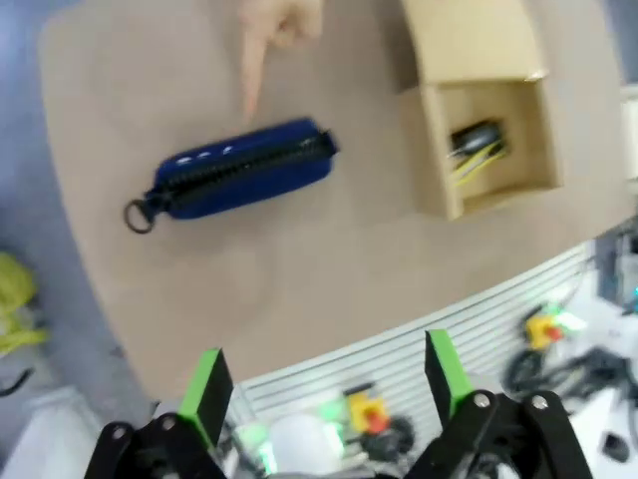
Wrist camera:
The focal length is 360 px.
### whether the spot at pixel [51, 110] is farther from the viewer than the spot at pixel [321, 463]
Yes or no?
No.

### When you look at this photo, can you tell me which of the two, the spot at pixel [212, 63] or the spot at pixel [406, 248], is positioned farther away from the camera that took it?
The spot at pixel [406, 248].

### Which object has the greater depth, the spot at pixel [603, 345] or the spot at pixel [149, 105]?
The spot at pixel [603, 345].

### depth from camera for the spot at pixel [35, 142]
Roughly 115.5 centimetres.

